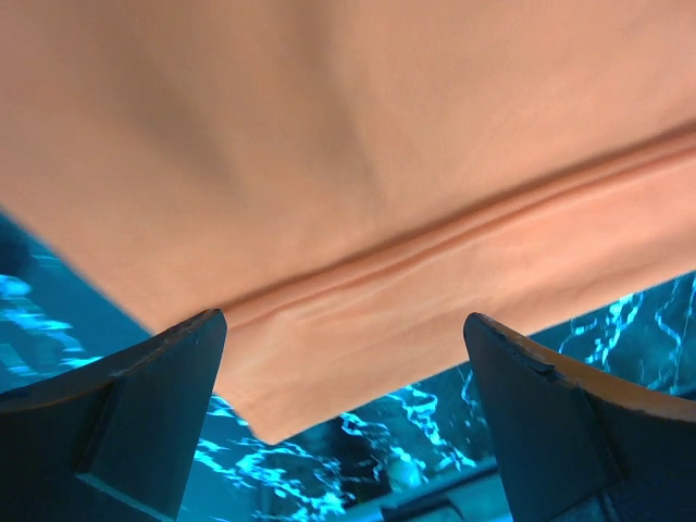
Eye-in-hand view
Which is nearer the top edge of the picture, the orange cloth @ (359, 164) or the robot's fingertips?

the orange cloth @ (359, 164)

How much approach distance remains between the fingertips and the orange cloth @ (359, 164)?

7.2 cm

